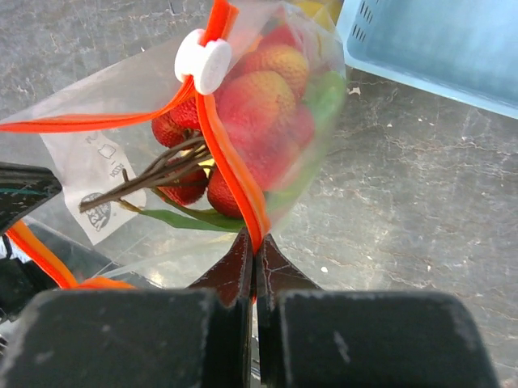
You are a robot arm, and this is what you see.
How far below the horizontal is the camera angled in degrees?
61
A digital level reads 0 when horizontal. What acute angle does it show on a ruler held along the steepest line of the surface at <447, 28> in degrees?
0
